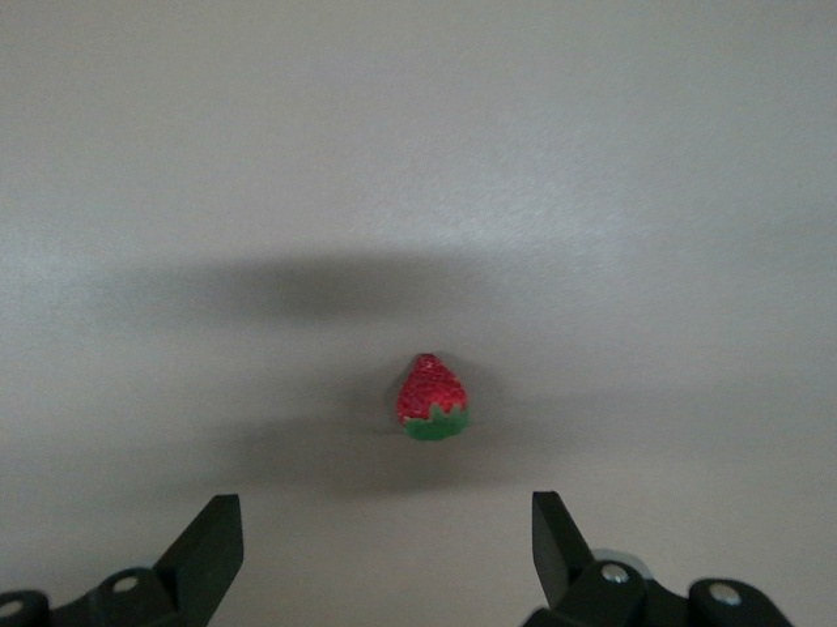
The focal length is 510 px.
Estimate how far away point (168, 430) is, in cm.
24.5
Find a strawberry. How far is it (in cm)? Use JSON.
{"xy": [432, 405], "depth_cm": 21.5}
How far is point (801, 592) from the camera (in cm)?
25.1
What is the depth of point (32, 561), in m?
0.253
